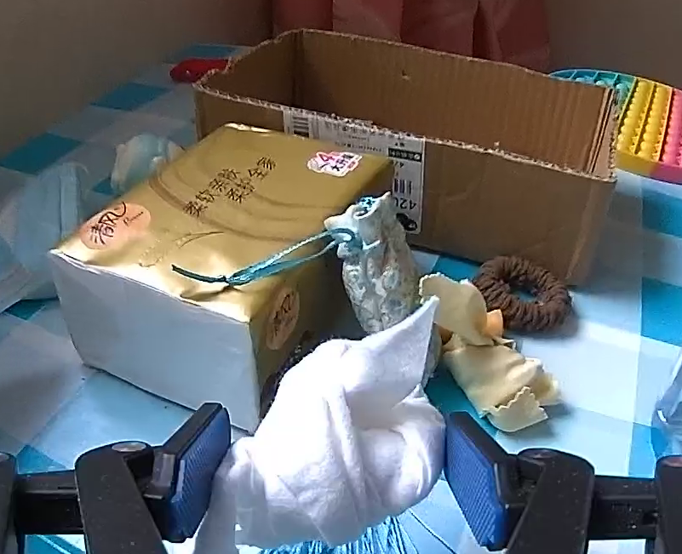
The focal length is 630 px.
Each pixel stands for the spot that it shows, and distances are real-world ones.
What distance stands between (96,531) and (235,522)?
49 mm

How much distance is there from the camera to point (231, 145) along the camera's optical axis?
11.80 inches

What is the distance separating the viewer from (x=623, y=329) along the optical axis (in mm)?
292

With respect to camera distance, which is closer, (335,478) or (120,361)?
(335,478)

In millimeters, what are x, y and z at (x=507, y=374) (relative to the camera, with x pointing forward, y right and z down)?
(239, 64, 38)

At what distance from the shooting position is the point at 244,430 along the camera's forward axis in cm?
23.7

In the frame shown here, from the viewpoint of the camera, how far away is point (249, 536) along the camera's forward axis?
11.9cm

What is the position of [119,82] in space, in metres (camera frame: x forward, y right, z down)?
(0.536, -0.202, -0.178)

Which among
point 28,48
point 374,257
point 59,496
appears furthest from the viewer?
point 28,48

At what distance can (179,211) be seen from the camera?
0.251 metres

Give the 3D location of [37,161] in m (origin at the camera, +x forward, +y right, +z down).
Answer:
(0.421, -0.222, -0.084)

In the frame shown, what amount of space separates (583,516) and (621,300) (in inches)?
10.37

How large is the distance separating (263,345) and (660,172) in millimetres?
345

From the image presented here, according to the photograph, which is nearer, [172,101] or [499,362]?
[499,362]

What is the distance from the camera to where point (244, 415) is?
0.231m

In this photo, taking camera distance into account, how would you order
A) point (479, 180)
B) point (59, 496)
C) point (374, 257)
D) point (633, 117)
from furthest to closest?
point (633, 117) → point (479, 180) → point (374, 257) → point (59, 496)

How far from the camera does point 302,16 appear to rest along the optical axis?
0.711 m

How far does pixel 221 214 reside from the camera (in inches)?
9.82

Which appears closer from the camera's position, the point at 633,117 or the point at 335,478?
the point at 335,478

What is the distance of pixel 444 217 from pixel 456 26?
0.469m

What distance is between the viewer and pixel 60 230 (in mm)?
303

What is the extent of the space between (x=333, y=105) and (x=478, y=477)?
0.382 metres

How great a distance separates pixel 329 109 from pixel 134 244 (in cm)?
25.8
